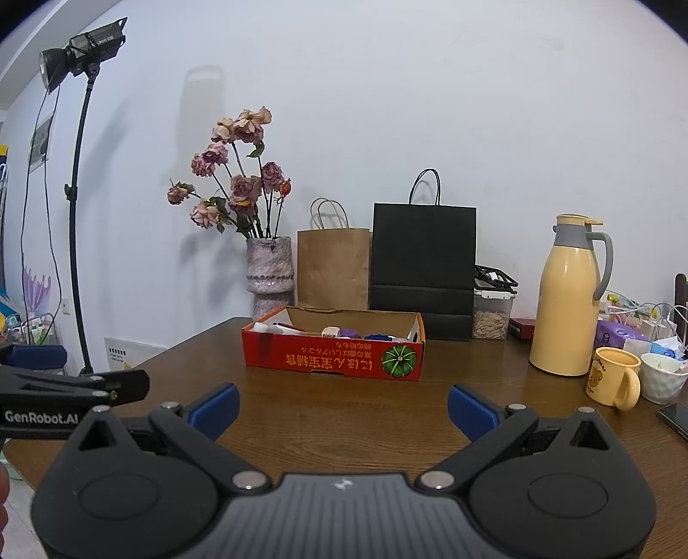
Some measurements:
As for the yellow thermos jug at (567, 302) and the yellow mug at (612, 382), the farther away is the yellow thermos jug.
The estimated distance from the yellow thermos jug at (567, 302) to the spot at pixel (263, 96) is 39.5 inches.
The spot at pixel (392, 243) has a depth from the camera of 29.8 inches.
Looking through the camera, the spot at pixel (454, 379) is about 21.2 inches away.
The z-distance from the camera to the spot at pixel (217, 155) is 25.2 inches.
A straight line from the yellow mug at (612, 382) to the spot at pixel (454, 379) would be 11.5 inches long.
